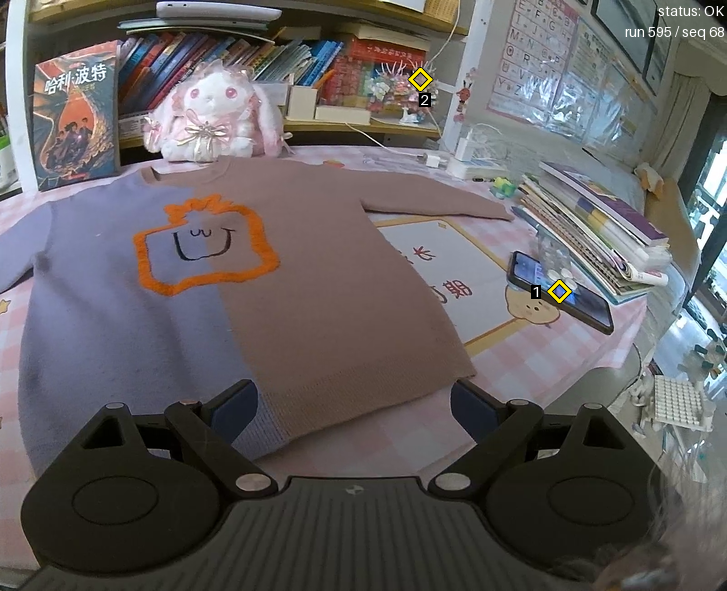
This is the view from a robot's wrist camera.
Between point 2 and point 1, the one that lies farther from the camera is point 2.
